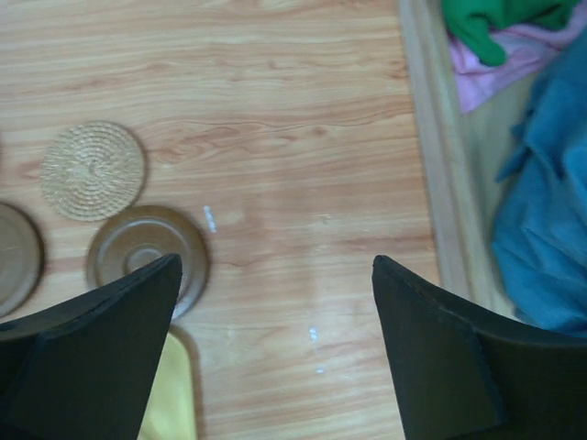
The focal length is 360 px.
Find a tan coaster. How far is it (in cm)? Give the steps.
Position in the image: (21, 245)
Opposite edges: (22, 214), (22, 302)
Size in pixels = 302 - 214 = 88 px
Physical size: about 8.1 cm
Distance from the camera = focal length * physical size / size in pixels = 360 * 8.1 / 88 = 33.1 cm
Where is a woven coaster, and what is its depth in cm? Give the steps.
Position in the image: (93, 170)
Opposite edges: (42, 188), (143, 154)
Size in pixels = sqrt((143 - 42)^2 + (188 - 154)^2) = 107 px
Physical size: about 10.1 cm
Distance from the camera = focal length * physical size / size in pixels = 360 * 10.1 / 107 = 34.0 cm
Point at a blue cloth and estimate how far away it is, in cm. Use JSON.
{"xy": [538, 243], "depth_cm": 27.1}
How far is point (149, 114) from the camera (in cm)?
34.4
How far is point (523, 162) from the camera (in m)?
0.306
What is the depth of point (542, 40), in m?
0.341
